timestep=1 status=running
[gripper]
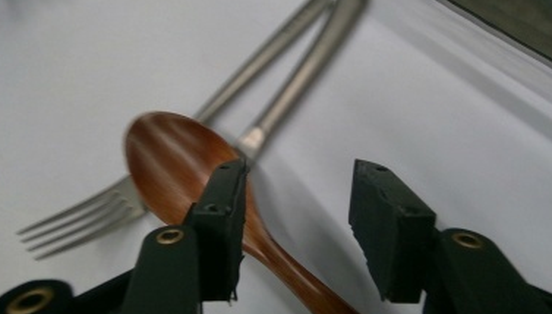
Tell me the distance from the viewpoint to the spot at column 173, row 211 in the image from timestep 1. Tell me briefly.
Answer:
Estimated at 11.1 cm.
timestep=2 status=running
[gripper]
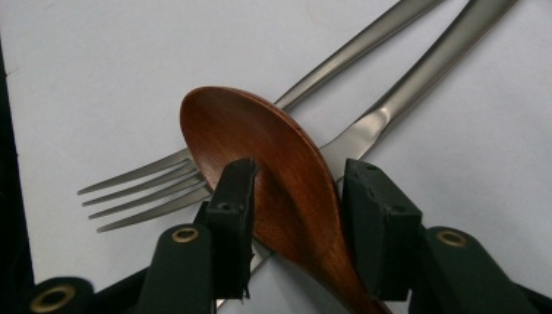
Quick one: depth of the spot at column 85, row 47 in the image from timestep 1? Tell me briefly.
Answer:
About 20.6 cm.
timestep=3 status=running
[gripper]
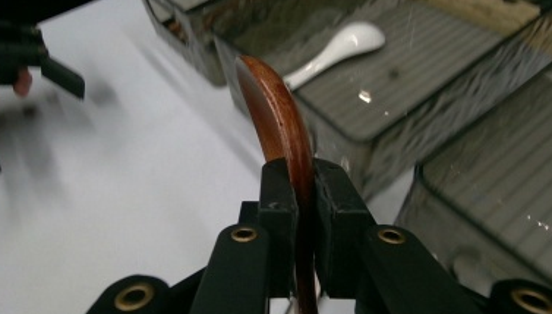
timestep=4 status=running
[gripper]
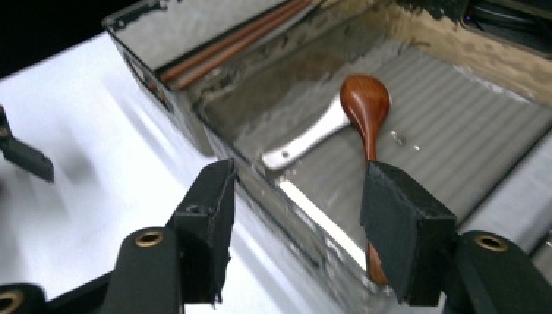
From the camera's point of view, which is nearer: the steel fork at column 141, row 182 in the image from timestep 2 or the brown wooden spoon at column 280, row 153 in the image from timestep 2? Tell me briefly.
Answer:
The brown wooden spoon is in front.
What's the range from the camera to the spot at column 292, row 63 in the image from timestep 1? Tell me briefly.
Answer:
Its depth is about 16.9 cm.
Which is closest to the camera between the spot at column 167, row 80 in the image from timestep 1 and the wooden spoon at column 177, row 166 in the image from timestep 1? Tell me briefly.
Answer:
The wooden spoon at column 177, row 166 in the image from timestep 1 is in front.
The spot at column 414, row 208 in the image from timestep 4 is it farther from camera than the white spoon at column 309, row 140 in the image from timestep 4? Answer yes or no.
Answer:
No.
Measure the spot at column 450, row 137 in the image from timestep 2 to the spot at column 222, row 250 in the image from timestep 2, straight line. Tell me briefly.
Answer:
Approximately 9.4 cm.
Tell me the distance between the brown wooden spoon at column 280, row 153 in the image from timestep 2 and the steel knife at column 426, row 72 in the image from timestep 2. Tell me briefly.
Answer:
The distance is about 7.1 cm.
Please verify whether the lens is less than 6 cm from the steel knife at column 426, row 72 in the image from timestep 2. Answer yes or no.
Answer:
No.
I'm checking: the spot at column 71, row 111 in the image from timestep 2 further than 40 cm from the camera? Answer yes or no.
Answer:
No.
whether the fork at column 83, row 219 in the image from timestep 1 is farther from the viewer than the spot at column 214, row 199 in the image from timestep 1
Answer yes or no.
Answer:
Yes.
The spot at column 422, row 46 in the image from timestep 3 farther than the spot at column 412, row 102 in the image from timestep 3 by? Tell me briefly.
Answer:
Around 4.2 cm deeper.
